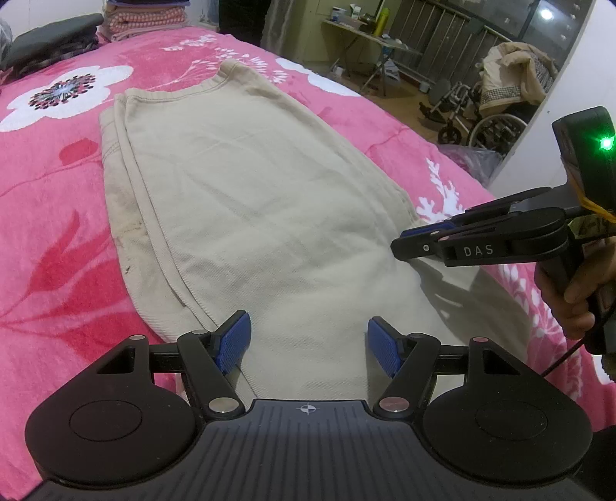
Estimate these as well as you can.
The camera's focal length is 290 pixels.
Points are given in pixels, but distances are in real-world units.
The distance from the point at (460, 207) to the point at (490, 284) is 118 mm.
The point at (374, 485) and the point at (428, 219) sit about 267 mm from each other.
In camera coordinates, the point at (214, 87) has a depth of 280 mm.
Between the point at (374, 485) and the point at (221, 98), the one that comes first in depth is the point at (374, 485).
